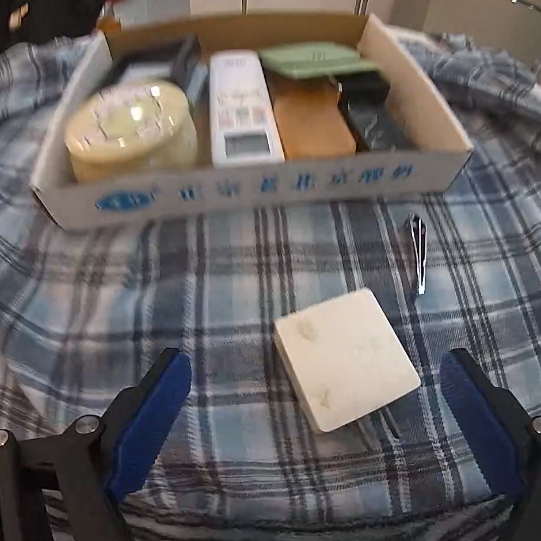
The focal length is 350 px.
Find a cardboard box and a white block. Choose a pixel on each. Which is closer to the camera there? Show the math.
Cardboard box: pixel (138, 197), depth ≈ 15.3 cm
White block: pixel (346, 361), depth ≈ 13.0 cm
Comparison: 13.0 < 15.3
Answer: white block
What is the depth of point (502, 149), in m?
0.25
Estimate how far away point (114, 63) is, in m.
0.21
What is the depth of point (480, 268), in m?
0.19
